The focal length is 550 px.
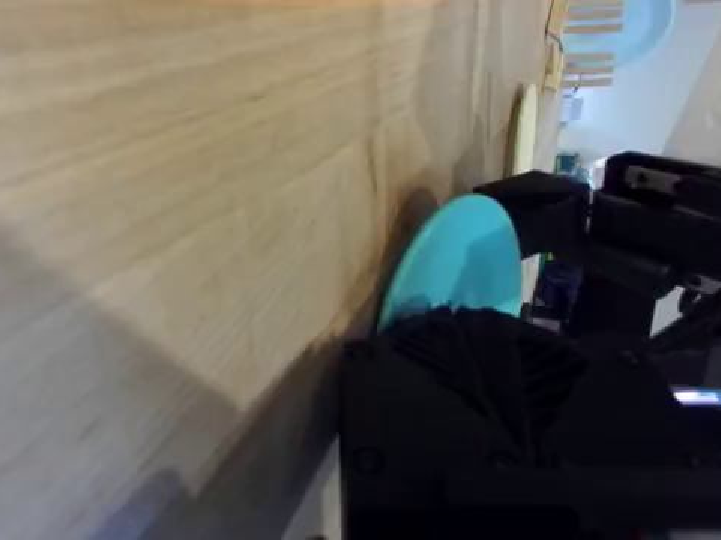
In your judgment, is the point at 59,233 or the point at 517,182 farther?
the point at 517,182

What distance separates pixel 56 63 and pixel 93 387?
0.145ft

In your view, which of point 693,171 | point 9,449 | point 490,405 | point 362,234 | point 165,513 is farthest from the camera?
point 693,171

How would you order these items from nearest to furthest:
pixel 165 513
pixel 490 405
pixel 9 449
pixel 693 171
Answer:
pixel 9 449 < pixel 165 513 < pixel 490 405 < pixel 693 171

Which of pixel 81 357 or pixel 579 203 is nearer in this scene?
pixel 81 357

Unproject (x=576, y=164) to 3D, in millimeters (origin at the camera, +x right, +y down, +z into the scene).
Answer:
(907, -447, 2381)

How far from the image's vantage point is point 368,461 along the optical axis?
126 mm

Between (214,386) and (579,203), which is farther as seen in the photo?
(579,203)

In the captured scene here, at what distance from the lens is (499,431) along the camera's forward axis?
0.136 meters

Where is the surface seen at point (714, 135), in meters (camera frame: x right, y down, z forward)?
(0.174, -0.066, 0.283)

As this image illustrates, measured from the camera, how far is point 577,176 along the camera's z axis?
7.942 ft

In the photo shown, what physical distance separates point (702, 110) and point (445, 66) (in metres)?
0.145

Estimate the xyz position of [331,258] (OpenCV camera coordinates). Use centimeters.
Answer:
(-0.8, -0.3, 15.1)

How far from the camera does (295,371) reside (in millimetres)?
138

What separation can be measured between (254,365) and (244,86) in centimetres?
5.8

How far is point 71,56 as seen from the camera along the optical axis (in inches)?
2.66

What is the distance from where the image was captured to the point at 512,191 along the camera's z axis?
11.65 inches

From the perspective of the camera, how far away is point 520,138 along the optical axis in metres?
0.447

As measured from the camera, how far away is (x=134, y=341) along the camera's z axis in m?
0.084

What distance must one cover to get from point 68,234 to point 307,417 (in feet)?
0.308

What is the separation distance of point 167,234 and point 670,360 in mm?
205

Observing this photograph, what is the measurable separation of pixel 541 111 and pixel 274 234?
62.7 centimetres

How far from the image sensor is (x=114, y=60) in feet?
0.242
